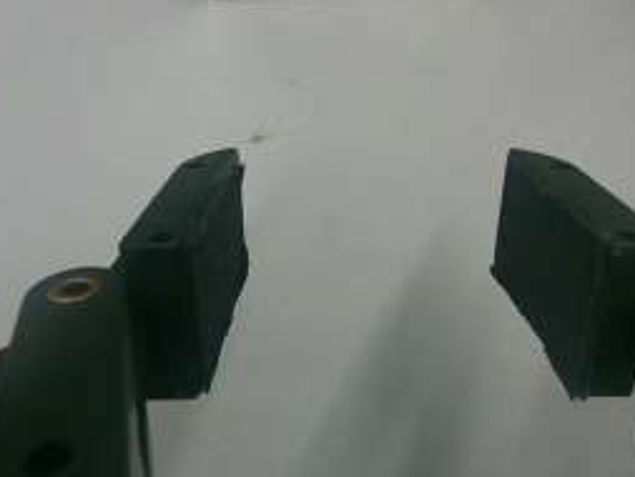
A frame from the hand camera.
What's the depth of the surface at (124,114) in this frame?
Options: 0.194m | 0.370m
0.194m

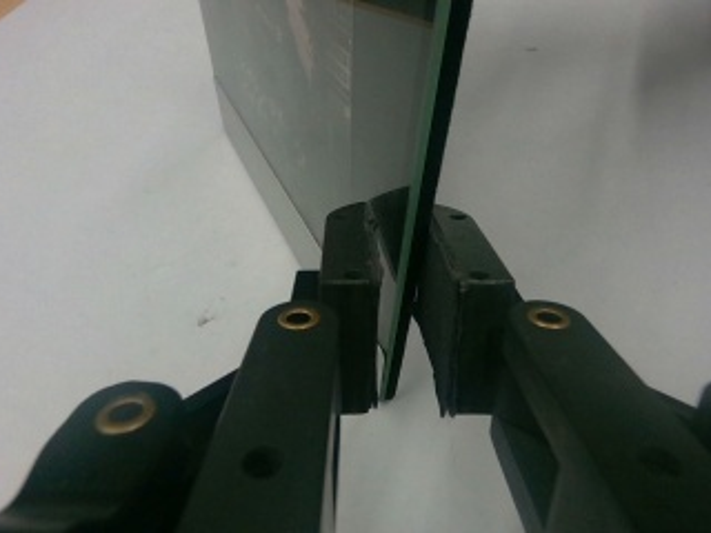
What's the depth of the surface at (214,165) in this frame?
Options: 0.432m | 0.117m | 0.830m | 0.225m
0.225m

